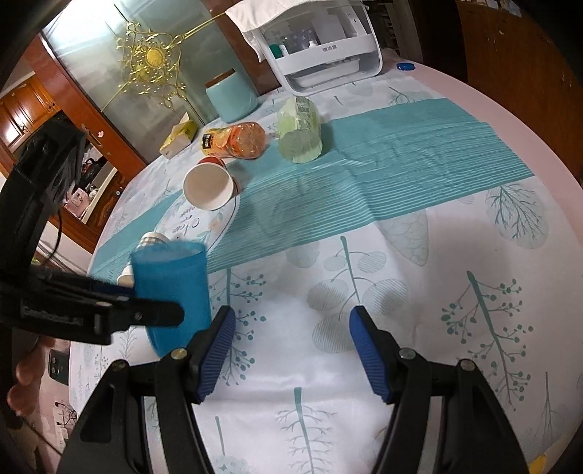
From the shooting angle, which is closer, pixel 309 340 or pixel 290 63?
pixel 309 340

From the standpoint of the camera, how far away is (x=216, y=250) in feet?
0.868

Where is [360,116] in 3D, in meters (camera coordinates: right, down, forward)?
(0.111, -0.217, 0.302)

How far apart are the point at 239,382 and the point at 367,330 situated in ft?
0.447

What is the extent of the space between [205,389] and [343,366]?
11.1 cm

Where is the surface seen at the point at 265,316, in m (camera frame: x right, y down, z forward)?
(-0.024, 0.059, 0.195)

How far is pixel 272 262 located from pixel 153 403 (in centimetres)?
23.0

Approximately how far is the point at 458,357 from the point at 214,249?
0.277 m

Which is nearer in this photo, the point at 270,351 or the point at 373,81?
the point at 270,351

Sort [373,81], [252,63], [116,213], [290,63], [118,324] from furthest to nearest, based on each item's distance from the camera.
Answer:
[116,213]
[252,63]
[373,81]
[290,63]
[118,324]

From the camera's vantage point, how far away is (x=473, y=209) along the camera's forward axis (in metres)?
0.162

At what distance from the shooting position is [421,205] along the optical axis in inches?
7.42

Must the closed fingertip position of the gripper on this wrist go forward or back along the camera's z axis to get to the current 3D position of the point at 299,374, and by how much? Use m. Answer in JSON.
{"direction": "forward", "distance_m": 0.027}

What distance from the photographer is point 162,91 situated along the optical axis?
51.2cm

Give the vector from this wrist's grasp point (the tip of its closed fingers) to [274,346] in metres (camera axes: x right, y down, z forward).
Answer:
(-0.016, 0.044, 0.048)

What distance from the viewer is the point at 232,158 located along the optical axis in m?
0.377

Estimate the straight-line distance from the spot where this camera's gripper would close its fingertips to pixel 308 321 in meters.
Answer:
0.054

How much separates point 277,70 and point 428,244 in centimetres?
46.9

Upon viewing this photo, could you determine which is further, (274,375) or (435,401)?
(274,375)

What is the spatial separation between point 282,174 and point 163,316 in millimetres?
233

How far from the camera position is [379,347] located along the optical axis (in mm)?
82

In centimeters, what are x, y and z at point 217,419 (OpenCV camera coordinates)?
(-6.9, 15.5, 15.5)

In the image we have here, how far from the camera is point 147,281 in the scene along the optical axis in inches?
5.62

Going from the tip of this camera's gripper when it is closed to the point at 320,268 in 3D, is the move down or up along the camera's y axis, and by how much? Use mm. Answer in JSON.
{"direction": "up", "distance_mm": 20}

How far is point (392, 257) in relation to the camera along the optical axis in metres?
0.177

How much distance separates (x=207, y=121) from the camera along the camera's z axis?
641 mm

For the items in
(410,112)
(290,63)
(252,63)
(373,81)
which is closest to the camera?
(410,112)
